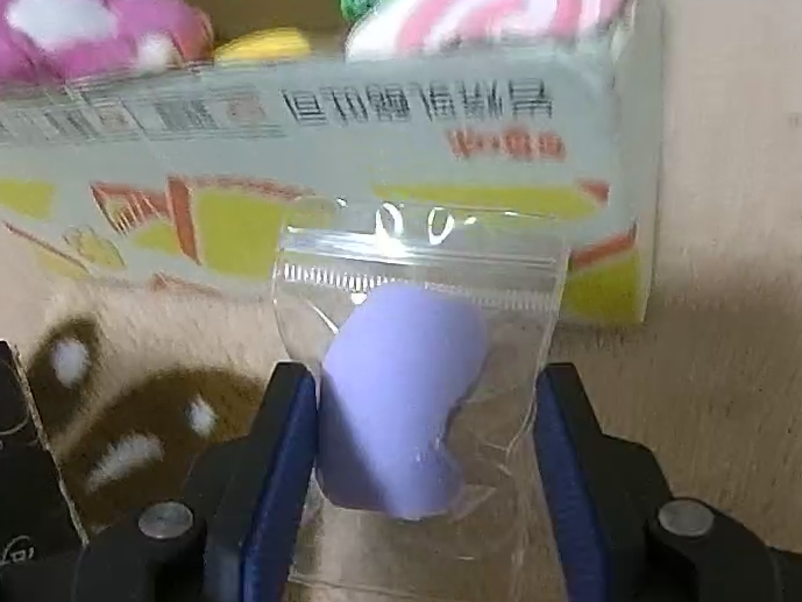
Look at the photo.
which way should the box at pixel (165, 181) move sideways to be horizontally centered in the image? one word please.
right
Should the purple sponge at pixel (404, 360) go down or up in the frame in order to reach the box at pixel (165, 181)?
up
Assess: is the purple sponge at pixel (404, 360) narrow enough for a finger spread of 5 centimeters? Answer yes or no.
yes
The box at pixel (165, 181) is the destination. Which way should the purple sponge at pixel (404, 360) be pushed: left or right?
left
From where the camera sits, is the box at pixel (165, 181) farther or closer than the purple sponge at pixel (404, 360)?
farther
